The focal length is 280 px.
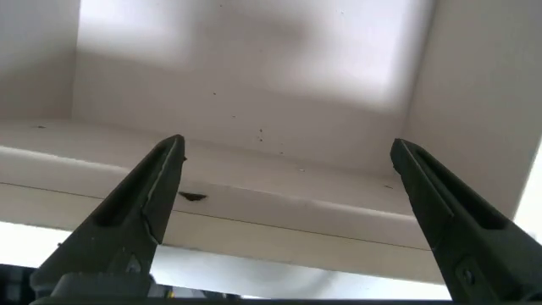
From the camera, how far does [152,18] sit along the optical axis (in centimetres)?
24.1

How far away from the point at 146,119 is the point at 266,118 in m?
0.112

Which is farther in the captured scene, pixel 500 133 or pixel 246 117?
pixel 246 117

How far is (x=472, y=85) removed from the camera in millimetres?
196

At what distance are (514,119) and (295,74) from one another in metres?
0.163

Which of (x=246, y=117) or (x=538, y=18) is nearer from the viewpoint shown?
(x=538, y=18)

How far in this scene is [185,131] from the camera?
0.854 ft

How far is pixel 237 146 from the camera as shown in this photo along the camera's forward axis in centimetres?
26.5

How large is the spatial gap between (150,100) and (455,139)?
0.256 metres

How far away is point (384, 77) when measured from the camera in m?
0.262

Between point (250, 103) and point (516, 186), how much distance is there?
0.655ft

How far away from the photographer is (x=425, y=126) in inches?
9.45

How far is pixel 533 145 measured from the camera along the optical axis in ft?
0.484

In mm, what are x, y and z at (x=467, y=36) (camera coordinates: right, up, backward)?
(153, 88, -210)

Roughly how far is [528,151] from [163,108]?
266 millimetres

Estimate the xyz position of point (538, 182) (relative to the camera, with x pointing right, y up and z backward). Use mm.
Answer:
(145, -16, -146)

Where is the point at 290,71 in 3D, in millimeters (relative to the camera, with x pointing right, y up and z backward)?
(21, 75, -257)

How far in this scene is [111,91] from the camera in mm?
252

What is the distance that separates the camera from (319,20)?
24.9 centimetres

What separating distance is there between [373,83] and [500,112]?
0.361 feet

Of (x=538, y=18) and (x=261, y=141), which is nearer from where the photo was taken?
(x=538, y=18)
